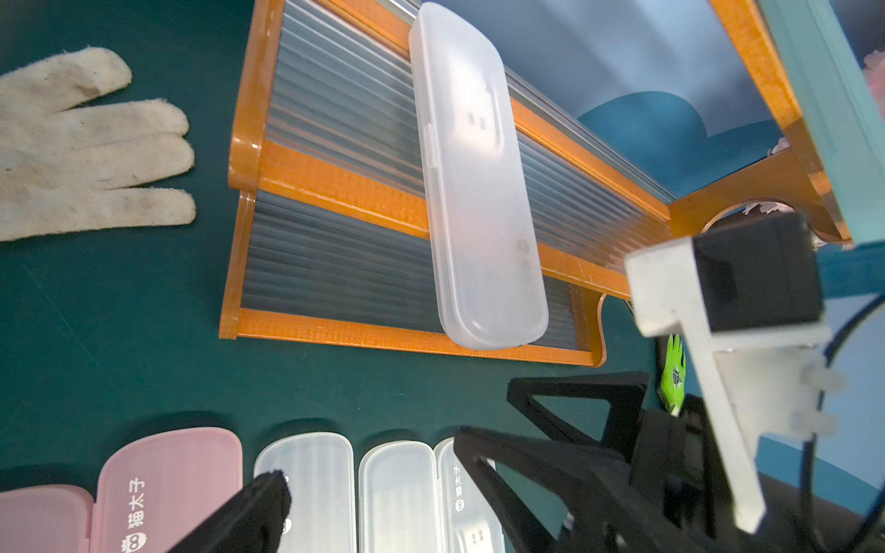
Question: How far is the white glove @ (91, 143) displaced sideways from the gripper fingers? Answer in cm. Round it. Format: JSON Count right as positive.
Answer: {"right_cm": -24}

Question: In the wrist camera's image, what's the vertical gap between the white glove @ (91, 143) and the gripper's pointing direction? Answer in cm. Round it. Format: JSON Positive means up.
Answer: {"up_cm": 8}

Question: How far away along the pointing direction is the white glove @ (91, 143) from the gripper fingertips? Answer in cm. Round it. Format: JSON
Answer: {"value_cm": 18}

